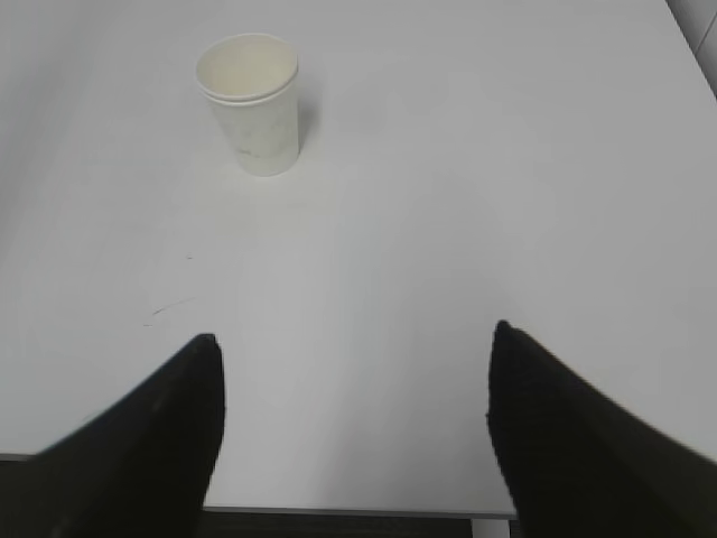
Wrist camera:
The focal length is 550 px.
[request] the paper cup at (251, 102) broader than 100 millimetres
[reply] No
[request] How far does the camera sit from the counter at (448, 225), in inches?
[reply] About 15.8 inches.
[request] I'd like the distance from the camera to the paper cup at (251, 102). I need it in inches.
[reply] The paper cup at (251, 102) sits about 14.7 inches away.
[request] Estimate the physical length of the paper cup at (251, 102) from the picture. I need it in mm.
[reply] It's 101 millimetres long.
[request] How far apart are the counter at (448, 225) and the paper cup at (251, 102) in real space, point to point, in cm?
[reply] Close to 16.4 centimetres.
